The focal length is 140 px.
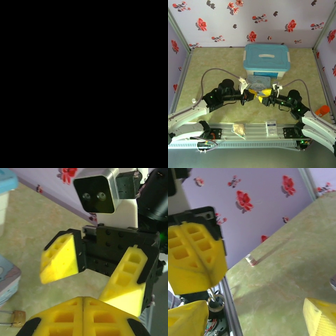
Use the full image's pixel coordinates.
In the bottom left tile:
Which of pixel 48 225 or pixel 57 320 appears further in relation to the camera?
pixel 48 225

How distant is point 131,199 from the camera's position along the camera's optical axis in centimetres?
13.4

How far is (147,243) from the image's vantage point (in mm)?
126

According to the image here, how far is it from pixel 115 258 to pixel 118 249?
0.013m

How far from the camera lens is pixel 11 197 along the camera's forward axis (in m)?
0.544

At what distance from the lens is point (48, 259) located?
0.499 feet

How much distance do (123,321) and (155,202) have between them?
6.69 inches

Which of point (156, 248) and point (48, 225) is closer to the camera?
point (156, 248)

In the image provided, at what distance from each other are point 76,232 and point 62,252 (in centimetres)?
3.2

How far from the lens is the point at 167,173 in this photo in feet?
0.529

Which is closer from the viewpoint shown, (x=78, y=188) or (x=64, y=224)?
(x=78, y=188)

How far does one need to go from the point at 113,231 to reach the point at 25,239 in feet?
1.152

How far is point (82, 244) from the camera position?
188mm

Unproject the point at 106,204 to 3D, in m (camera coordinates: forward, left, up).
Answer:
(0.136, -0.022, 0.047)

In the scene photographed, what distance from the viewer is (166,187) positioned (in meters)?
0.166

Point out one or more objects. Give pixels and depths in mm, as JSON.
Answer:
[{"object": "brass padlock", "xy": [19, 318], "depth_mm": 267}]

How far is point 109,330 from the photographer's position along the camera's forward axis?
5.9 centimetres

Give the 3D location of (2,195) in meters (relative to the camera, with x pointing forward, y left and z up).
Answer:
(0.290, 0.176, 0.122)
